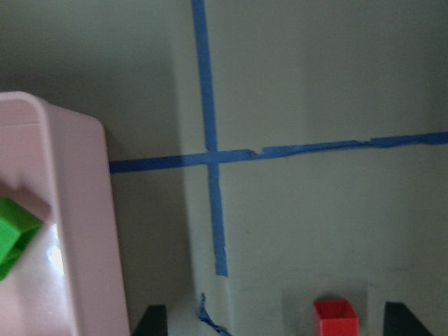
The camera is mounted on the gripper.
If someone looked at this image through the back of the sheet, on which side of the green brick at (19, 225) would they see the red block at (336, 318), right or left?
Left
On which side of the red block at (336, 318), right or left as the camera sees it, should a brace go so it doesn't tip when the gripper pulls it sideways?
Left
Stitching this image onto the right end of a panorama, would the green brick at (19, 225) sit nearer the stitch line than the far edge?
Yes
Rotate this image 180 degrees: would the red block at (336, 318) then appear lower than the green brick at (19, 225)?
No
